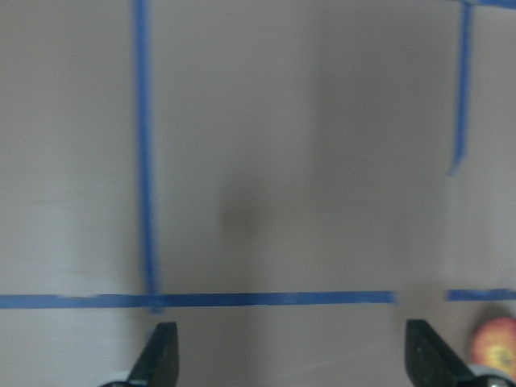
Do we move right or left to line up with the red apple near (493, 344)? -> right
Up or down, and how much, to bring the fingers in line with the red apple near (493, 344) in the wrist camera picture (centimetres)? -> 8.9 centimetres down
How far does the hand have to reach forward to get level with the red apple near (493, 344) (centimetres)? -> 15.2 centimetres
